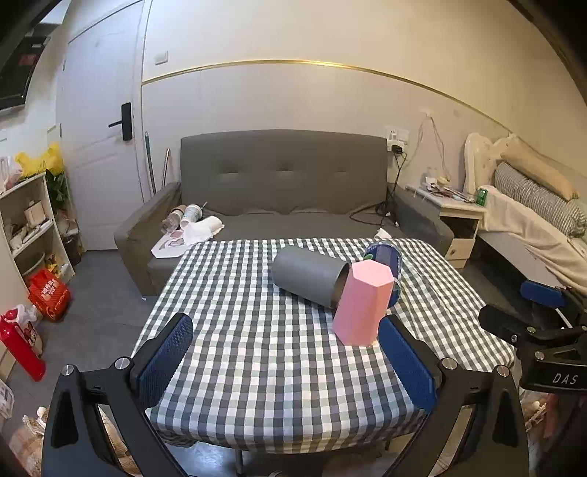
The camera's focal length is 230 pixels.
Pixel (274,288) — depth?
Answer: 35.6 centimeters.
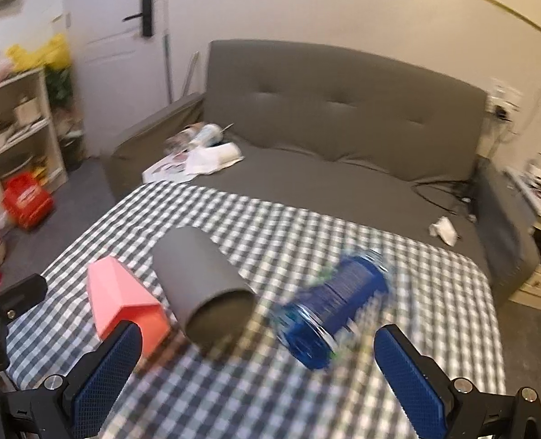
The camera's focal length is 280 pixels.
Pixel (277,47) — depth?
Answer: 95.1 centimeters.
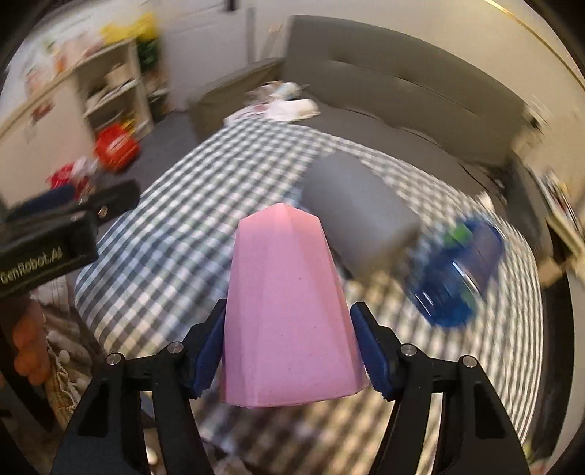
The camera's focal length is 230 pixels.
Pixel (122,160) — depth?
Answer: 98.8 centimeters.
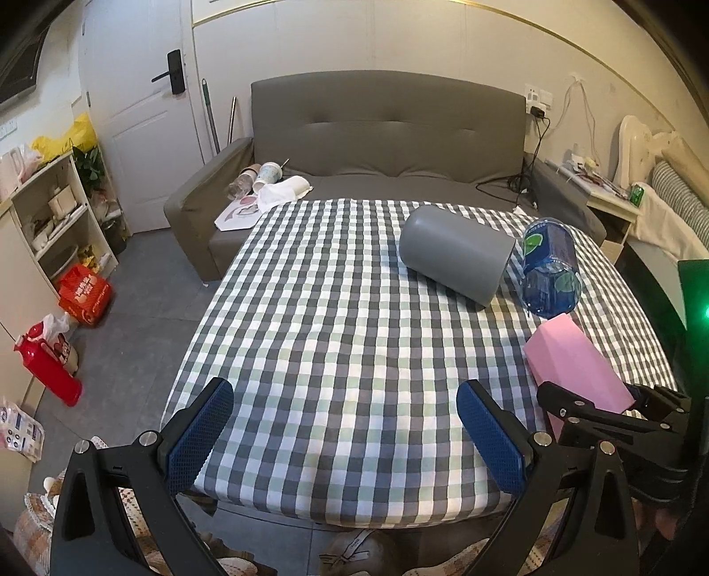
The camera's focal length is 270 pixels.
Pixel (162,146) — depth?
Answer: 104.4 centimeters.
